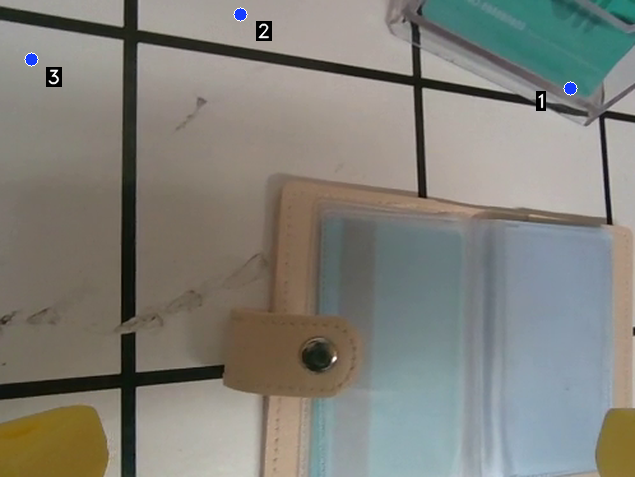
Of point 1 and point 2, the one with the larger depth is point 1.
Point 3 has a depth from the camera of 14.1 cm.
